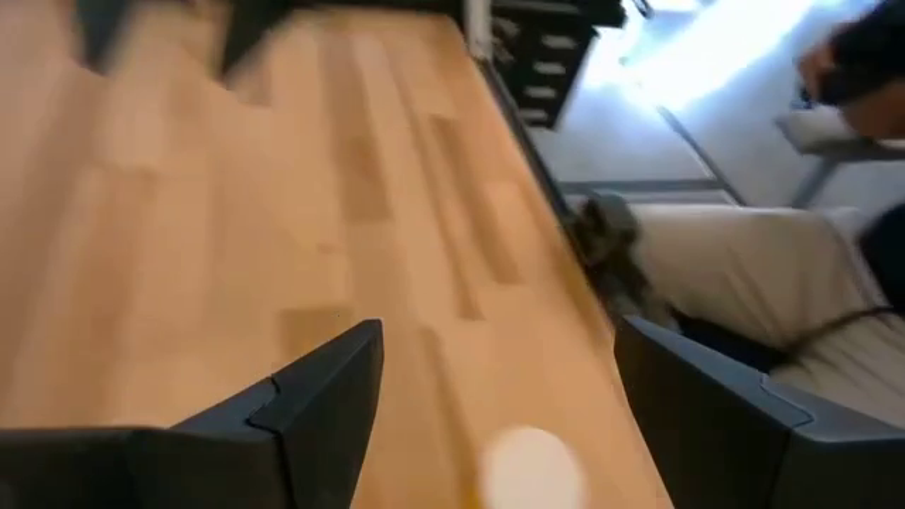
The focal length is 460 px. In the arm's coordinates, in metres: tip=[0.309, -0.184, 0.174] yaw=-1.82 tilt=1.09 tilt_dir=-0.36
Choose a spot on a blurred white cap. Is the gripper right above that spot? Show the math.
Blurred white cap: at (529, 464)
Going straight down, the gripper lands: below the image
Error right in the image ≈ 0.069 m
Error up in the image ≈ 0.031 m
Image right, in the arm's axes = (cos(yaw), sin(yaw)) = (cos(-1.82), sin(-1.82)) = (-0.247, -0.969)
Image up, in the arm's axes = (-sin(yaw), cos(yaw)) = (0.969, -0.247)
Move = error right · image right + error up · image up = 0.069 · (-0.247, -0.969) + 0.031 · (0.969, -0.247) = (0.013, -0.075) m
Goal = tip + move = (0.309, -0.184) + (0.013, -0.075) = (0.322, -0.259) m
Distance to move = √(0.013² + (-0.075)²) = 0.076 m
Lined up (within 0.02 m)? 0.076 ≥ 0.02, so no
